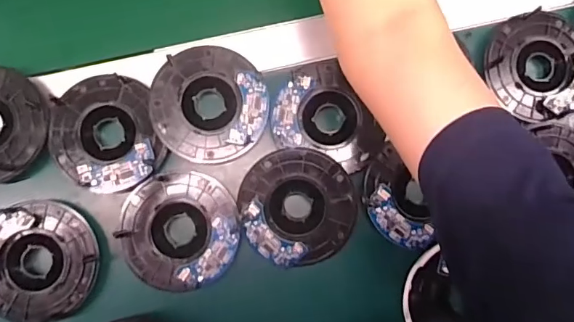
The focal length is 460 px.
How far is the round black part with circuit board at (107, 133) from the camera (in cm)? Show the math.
Edge pixels: (107, 74), (107, 193)
Real span ≈ 10.3 cm
Span in the image = 193 - 74 = 119 px
Distance = focal length · real span / span in the image = 460 · 10.3 / 119 = 39.8 cm
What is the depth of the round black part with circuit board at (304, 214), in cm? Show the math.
Edge pixels: (237, 205), (357, 205)
Real span ≈ 10.5 cm
Span in the image = 357 - 237 = 120 px
Distance = focal length · real span / span in the image = 460 · 10.5 / 120 = 40.2 cm
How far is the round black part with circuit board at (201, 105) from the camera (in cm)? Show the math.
Edge pixels: (149, 105), (268, 105)
Real span ≈ 10.5 cm
Span in the image = 268 - 149 = 119 px
Distance = focal length · real span / span in the image = 460 · 10.5 / 119 = 40.6 cm
